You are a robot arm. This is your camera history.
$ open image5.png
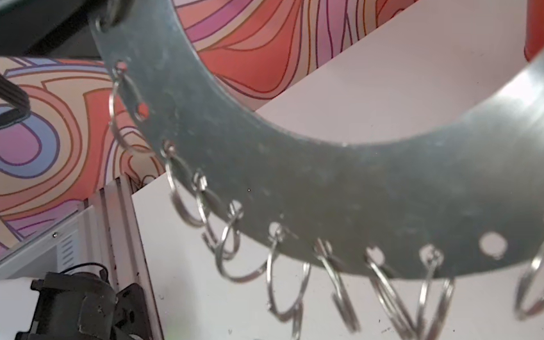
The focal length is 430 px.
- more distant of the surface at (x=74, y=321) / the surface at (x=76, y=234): The surface at (x=76, y=234)
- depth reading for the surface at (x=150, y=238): 60.4 cm
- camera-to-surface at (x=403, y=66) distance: 61.2 cm
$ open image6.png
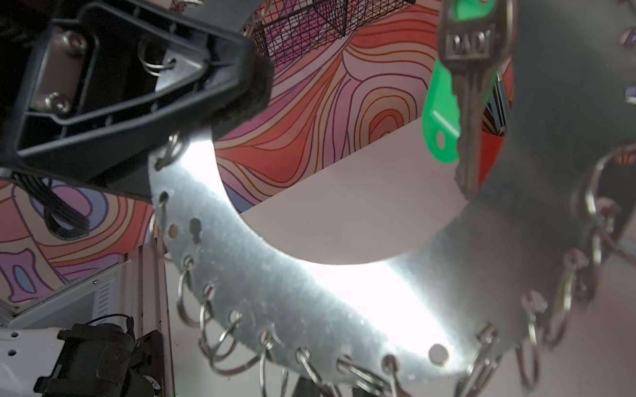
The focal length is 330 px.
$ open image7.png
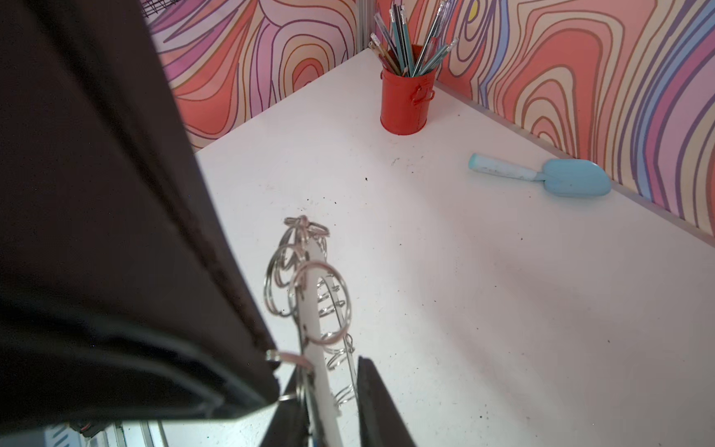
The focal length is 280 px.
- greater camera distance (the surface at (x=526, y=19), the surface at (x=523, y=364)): The surface at (x=526, y=19)
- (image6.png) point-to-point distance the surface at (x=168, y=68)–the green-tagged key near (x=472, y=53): 9.9 cm
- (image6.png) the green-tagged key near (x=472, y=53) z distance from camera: 8.1 cm
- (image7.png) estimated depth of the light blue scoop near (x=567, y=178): 47.6 cm
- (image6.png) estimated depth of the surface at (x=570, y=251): 6.6 cm
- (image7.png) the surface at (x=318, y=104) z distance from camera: 61.3 cm
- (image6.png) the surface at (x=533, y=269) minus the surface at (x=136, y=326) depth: -47.3 cm
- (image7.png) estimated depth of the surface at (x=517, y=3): 47.0 cm
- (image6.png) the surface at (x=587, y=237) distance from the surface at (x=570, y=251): 0.4 cm
